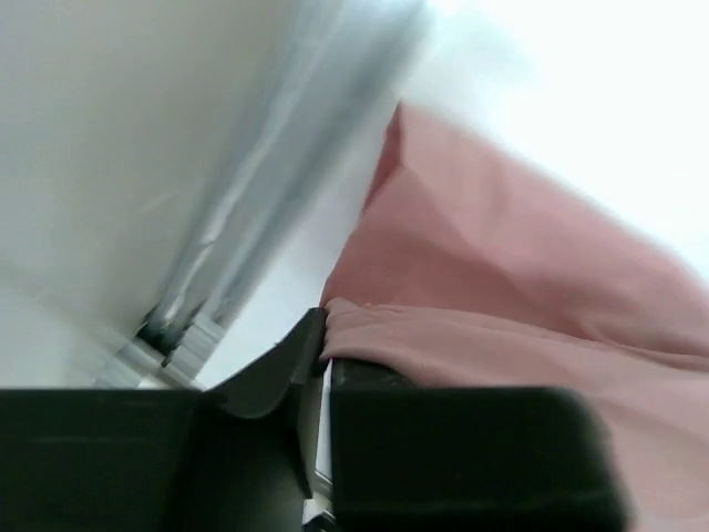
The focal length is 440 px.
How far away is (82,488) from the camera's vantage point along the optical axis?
30mm

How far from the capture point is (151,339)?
1.289 feet

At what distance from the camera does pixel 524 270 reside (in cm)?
19.6

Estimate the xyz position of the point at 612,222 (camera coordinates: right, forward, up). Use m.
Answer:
(0.115, 0.186, 0.021)

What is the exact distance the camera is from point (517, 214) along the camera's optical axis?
19.2cm

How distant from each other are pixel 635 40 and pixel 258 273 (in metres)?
0.215

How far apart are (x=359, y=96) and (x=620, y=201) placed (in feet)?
0.403

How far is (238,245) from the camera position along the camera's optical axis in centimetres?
28.6

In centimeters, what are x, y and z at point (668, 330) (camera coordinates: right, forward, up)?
(14.4, 19.2, -2.7)

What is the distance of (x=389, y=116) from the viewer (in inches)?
7.66

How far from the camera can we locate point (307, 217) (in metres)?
0.234

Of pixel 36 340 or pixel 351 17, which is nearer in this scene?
pixel 351 17

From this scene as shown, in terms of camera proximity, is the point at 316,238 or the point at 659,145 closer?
the point at 659,145

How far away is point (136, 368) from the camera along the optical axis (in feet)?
1.202

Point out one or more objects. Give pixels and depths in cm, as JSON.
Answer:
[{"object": "pink fabric", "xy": [499, 288], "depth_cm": 19.6}]

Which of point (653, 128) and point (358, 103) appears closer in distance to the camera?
point (653, 128)

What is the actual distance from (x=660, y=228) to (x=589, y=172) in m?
0.039

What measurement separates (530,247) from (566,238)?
0.016 m
